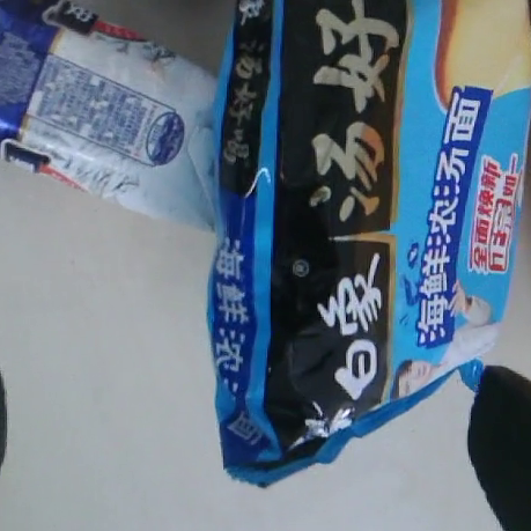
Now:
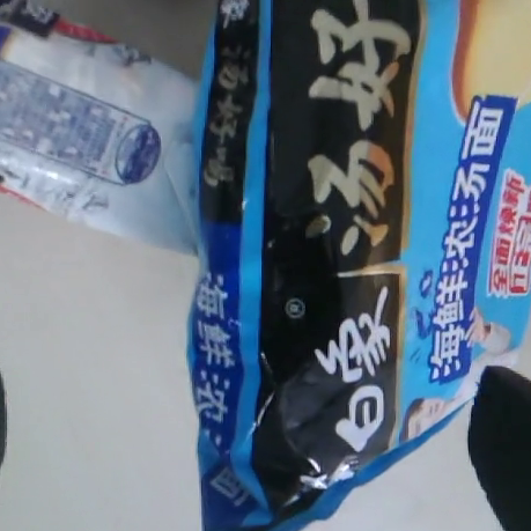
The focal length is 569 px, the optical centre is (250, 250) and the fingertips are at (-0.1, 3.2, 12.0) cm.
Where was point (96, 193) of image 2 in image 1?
[129, 174]
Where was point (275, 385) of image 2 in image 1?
[284, 335]
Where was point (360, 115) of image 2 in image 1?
[356, 99]
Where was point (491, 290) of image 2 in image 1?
[471, 266]
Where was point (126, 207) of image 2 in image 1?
[154, 187]
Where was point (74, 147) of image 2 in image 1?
[111, 132]
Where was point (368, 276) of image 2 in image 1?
[362, 242]
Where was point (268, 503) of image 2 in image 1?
[279, 441]
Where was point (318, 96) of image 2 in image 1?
[321, 83]
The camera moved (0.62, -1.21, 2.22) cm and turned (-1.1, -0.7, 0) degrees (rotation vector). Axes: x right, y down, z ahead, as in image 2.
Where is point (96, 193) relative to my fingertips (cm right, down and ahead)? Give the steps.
Match in image 1: (129, 174)
Lens distortion: small
With the camera's turn undone = (129, 174) rotated by (1.1, 0.7, 0) degrees = (136, 163)
Disparity in x = 136 − 96 = 40 px
Pixels from centre = 136 − 250 = -114 px
Depth = (focal length × move right − pixels from centre × move ahead) / disparity = (569 × 0.62 − (-114) × 2.22) / 40 = (352.78 − (-253.08)) / 40 = 605.86 / 40 = 15.1 cm
Right of the camera = (x − centre x) × depth / focal length = (96 − 250) × 15.1 / 569 = -4.1 cm
Down from the camera = (y − centre y) × depth / focal length = (193 − 250) × 15.1 / 569 = -1.5 cm
From the fingertips = (right, down, depth) − fingertips = (-4.1, -1.5, 15.1) − (-0.1, 3.2, 12.0) = (-4.0, -4.7, 3.1) cm
Would the fingertips close on that exact spot? no
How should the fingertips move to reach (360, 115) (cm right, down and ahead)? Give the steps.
Match in image 1: (356, 99)
Lens distortion: small
With the camera's turn undone = (356, 99) rotated by (1.1, 0.7, 0) degrees = (364, 87)
Disparity in y = 87 − 115 = -28 px
Pixels from centre = 87 − 250 = -163 px
Depth = (focal length × move down − pixels from centre × move ahead) / disparity = (569 × (-1.21) − (-163) × 2.22) / (-28) = (-688.49 − (-361.86)) / (-28) = -326.63 / (-28) = 11.7 cm
Right of the camera = (x − centre x) × depth / focal length = (360 − 250) × 11.7 / 569 = 2.3 cm
Down from the camera = (y − centre y) × depth / focal length = (115 − 250) × 11.7 / 569 = -2.8 cm
From the fingertips = (right, down, depth) − fingertips = (2.3, -2.8, 11.7) − (-0.1, 3.2, 12.0) = (2.4, -6.0, -0.3) cm
Would the fingertips close on that exact spot? no
